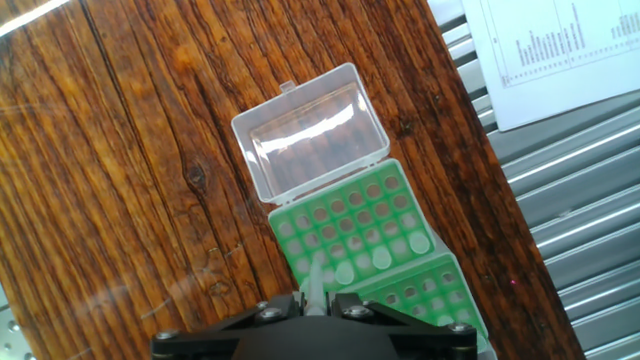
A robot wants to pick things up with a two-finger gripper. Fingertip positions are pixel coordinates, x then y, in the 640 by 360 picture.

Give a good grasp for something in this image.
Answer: [[324, 270], [366, 272]]

